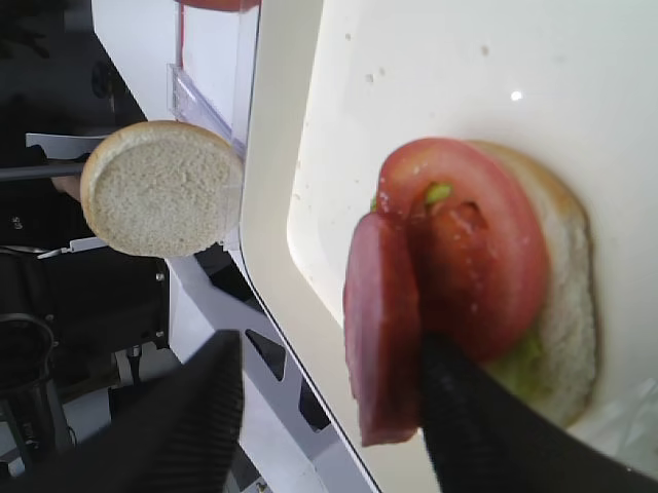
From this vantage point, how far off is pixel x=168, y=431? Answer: 3.0 inches
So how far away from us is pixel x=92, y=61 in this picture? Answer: 124.7 inches
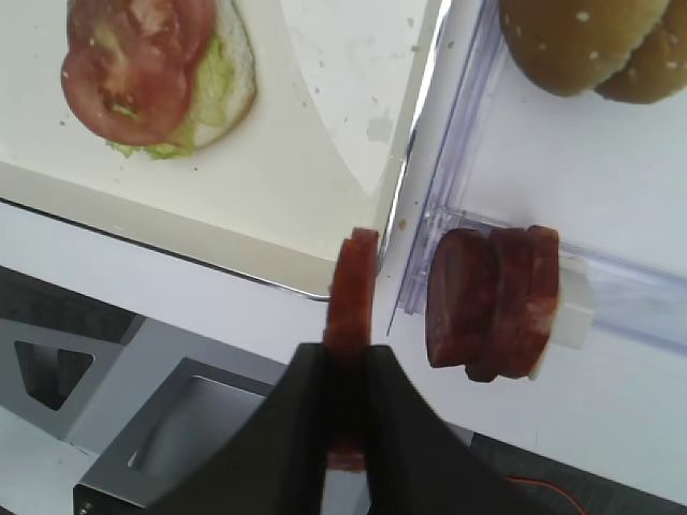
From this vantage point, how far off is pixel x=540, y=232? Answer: 7.8 inches
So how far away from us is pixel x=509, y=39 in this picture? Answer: 6.4 inches
